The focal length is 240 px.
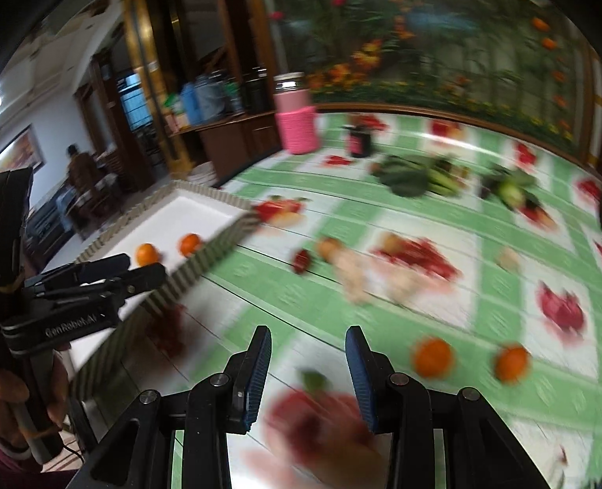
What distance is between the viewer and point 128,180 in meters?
2.992

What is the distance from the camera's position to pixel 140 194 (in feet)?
9.799

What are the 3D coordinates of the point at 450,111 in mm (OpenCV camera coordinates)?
(732, -694, 917)

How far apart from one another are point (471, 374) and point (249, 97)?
162.1 cm

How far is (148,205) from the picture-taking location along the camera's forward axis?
37.2 centimetres

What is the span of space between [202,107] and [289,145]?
4.199 ft

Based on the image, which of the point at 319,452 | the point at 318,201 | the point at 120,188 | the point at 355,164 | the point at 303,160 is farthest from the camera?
the point at 120,188

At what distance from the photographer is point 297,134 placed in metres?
0.485

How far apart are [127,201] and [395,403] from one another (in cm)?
388.0

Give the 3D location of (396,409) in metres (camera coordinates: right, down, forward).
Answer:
(0.030, 0.051, 0.060)

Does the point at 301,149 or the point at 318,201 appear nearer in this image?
the point at 318,201

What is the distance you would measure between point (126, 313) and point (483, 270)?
0.366 meters

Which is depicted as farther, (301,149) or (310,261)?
(301,149)

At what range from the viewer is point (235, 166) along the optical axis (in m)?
1.595

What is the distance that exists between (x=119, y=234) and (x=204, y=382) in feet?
1.300

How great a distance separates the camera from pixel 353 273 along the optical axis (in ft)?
0.660

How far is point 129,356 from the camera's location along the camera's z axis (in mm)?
191

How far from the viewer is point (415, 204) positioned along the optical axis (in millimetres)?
308

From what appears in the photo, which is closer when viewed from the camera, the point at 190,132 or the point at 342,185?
the point at 342,185

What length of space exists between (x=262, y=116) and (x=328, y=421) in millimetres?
1540

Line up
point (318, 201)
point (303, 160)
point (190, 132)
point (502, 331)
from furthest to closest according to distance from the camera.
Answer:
point (190, 132) > point (303, 160) > point (318, 201) > point (502, 331)

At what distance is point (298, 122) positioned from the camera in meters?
0.465

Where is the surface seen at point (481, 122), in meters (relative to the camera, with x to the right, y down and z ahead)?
(0.831, -0.605, 0.802)
